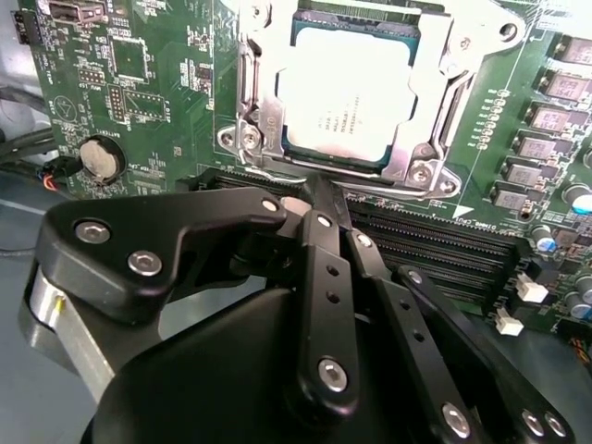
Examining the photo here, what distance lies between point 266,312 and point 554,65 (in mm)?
118

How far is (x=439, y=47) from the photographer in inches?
4.65

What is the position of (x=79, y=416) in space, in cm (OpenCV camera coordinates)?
(-7.2, 6.6, 12.1)

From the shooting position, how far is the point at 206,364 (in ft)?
0.213

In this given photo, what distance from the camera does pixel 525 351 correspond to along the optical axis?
0.535 ft

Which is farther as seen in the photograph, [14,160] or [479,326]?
[14,160]

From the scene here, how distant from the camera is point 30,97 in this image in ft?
0.641

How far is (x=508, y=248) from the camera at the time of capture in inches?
5.92

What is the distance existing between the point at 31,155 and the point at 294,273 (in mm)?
203

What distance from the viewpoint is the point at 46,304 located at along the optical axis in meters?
0.073

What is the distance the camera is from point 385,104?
130 mm

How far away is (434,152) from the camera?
0.450 ft

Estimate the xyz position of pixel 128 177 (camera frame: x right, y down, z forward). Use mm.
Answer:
(-86, -22, 188)

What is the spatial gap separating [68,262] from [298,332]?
1.79 inches

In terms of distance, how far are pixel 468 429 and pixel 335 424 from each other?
25 mm

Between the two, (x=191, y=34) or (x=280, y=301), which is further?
(x=191, y=34)

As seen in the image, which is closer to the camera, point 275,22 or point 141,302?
point 141,302
